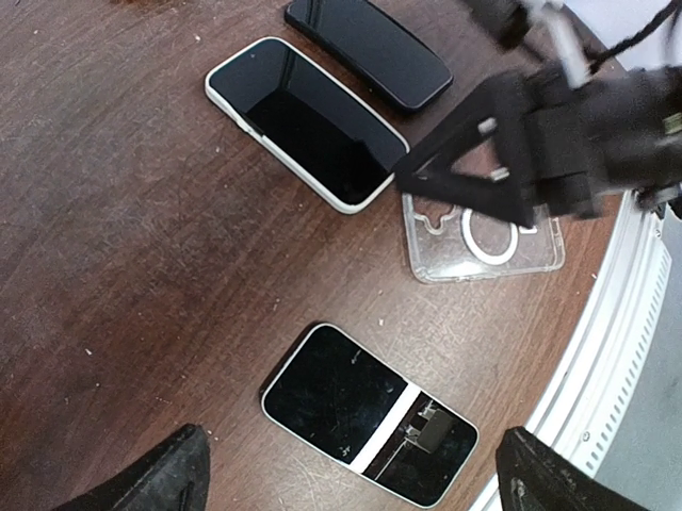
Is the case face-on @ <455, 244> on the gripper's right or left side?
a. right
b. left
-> a
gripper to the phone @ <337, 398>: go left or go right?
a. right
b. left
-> b
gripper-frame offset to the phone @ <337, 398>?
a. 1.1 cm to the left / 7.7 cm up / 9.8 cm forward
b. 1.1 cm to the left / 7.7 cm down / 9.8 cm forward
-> b
